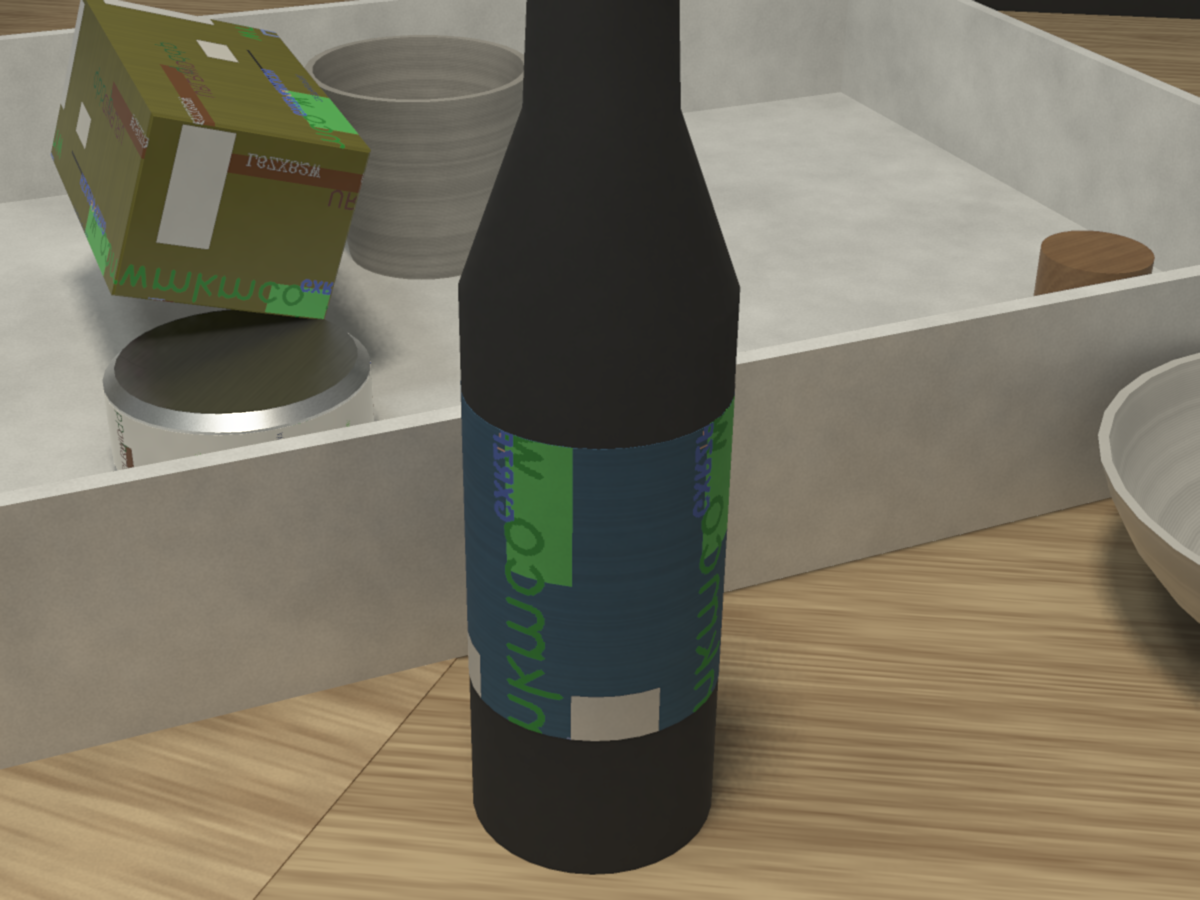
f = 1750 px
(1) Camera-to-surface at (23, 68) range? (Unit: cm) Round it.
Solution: 75 cm
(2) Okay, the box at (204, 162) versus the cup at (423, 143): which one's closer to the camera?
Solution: The box
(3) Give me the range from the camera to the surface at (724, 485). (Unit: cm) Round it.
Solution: 38 cm
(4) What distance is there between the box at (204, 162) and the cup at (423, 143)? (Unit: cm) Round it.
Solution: 14 cm
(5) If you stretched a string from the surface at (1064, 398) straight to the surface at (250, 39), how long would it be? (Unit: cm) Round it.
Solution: 32 cm
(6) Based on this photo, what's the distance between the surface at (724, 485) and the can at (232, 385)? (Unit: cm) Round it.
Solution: 22 cm
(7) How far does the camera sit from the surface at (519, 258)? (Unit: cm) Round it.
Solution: 35 cm
